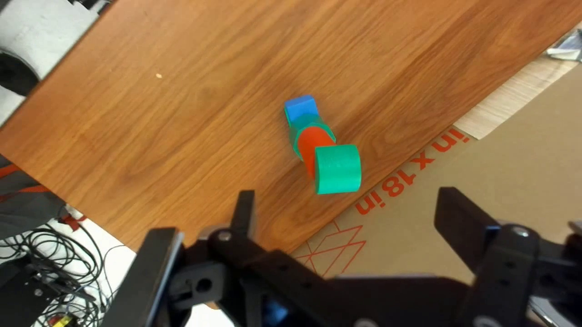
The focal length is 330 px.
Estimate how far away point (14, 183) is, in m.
1.01
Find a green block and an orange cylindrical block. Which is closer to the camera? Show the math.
Green block: at (338, 164), depth ≈ 22.6 cm
Orange cylindrical block: at (314, 137), depth ≈ 26.9 cm
Depths: 22.6 < 26.9
Closer: green block
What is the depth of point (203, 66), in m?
0.35
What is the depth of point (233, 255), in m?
0.10
